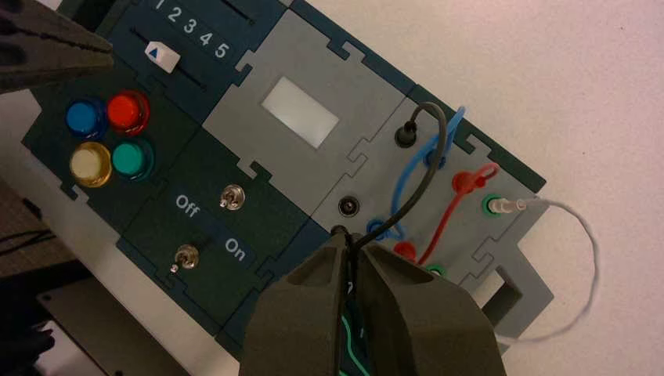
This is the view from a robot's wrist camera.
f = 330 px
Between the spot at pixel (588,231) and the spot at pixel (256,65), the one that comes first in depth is the spot at pixel (256,65).
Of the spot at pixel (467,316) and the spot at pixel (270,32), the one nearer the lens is the spot at pixel (467,316).
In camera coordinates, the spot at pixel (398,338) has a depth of 75 millimeters.
